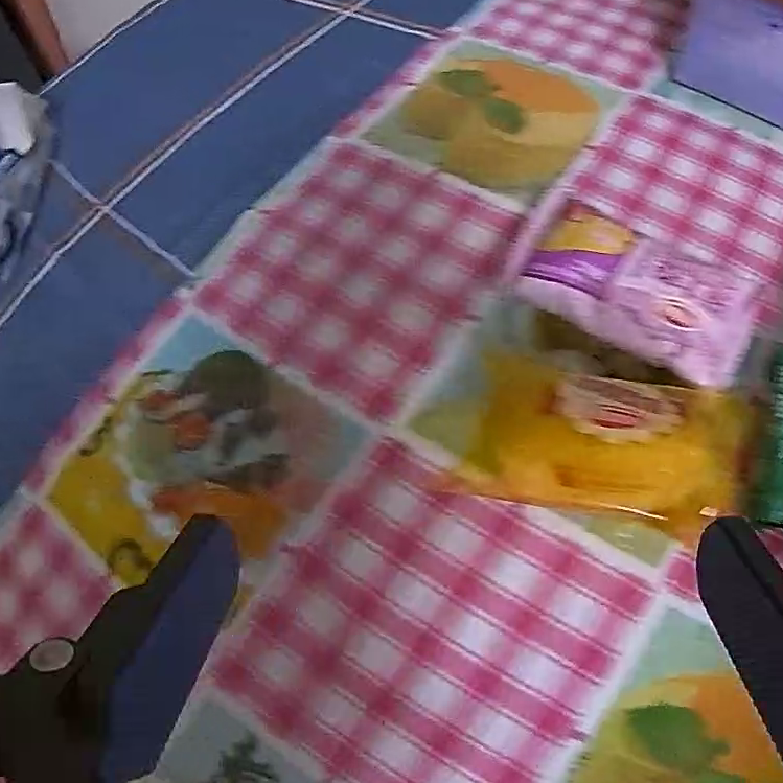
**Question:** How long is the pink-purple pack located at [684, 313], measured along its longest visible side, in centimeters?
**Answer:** 9.9

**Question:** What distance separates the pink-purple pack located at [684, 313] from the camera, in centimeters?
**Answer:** 24.1

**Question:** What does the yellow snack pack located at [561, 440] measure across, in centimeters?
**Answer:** 4.6

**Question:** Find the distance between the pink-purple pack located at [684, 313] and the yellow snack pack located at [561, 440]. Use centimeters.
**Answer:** 7.8

